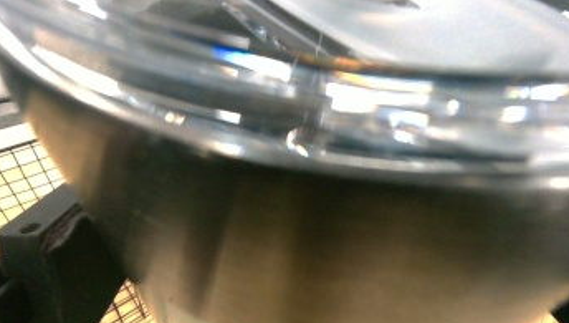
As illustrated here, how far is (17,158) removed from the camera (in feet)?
1.21

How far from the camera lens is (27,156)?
1.222 ft

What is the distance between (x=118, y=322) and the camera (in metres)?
0.25

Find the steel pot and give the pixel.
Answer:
[339, 252]

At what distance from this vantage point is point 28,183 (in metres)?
0.35
